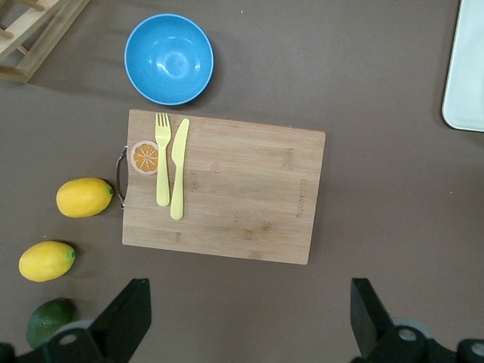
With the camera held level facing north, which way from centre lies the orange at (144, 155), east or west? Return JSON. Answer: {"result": "west"}
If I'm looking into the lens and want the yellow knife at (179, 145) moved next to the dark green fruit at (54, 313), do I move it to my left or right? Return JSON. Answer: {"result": "right"}
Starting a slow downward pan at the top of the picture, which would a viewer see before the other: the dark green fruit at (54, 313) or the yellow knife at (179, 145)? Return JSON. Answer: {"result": "the yellow knife"}
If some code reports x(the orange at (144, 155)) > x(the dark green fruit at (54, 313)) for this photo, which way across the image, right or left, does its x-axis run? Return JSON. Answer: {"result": "right"}
